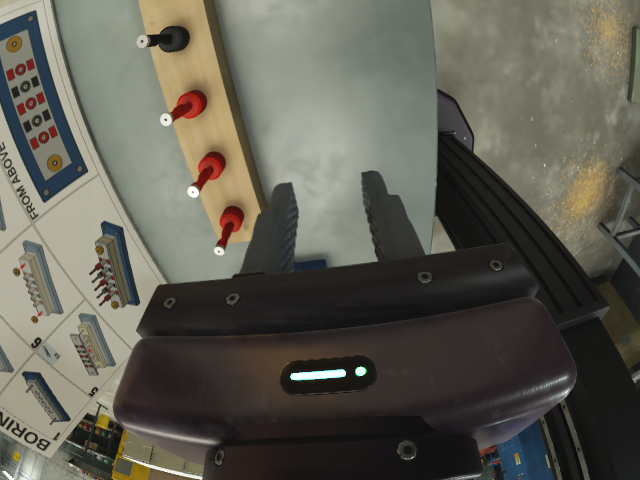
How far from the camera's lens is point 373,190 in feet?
0.444

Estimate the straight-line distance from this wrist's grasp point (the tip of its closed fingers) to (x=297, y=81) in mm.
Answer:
111

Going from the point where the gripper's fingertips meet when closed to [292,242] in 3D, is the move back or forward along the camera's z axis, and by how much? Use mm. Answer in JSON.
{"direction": "back", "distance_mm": 28}

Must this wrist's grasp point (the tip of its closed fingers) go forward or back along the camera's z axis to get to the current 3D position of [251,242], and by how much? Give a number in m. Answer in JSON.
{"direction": "back", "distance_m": 0.045}

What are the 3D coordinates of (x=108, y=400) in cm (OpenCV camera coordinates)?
(-330.6, 250.9, 325.8)

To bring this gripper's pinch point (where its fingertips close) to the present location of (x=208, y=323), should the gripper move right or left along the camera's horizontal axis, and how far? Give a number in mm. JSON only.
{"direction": "left", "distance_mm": 33}

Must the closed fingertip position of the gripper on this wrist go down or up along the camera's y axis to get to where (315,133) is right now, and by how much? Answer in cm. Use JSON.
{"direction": "up", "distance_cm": 6.3}

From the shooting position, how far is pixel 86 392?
0.239 metres

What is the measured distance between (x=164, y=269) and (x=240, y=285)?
30.7 cm

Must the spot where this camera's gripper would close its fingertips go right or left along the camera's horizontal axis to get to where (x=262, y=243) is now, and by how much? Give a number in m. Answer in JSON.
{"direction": "left", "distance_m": 0.027}

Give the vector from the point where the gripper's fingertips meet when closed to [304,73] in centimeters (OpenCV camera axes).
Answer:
(-1.7, -10.3, 4.2)

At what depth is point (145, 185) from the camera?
0.260m

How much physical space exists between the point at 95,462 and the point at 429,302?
8248 mm

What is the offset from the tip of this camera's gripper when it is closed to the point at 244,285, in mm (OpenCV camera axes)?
(-26, 39, -83)

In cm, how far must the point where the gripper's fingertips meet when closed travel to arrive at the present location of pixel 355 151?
10.1

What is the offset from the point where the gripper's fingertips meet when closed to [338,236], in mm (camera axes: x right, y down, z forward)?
(14, 23, 140)

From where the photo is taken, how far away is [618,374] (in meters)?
0.192

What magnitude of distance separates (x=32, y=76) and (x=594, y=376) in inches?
25.88

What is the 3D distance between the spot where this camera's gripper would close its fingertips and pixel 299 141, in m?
0.099

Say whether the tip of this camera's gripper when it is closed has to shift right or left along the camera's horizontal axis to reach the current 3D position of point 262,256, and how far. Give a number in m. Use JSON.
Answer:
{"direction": "left", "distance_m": 0.026}
